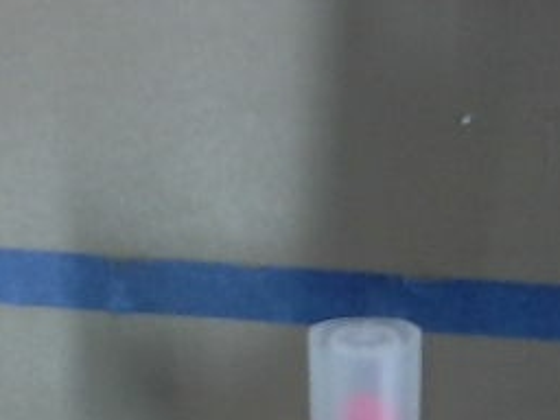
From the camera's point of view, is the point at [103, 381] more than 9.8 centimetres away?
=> Yes
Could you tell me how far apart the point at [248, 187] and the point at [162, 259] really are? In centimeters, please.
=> Around 1.9 centimetres
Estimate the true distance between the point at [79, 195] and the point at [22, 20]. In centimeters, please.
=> Around 3.0 centimetres
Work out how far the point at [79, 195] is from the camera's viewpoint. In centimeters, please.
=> Around 17.3 centimetres
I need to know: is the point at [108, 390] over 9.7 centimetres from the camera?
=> Yes
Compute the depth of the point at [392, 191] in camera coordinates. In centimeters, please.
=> Around 17.0 centimetres
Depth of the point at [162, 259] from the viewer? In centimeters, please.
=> Around 17.4 centimetres
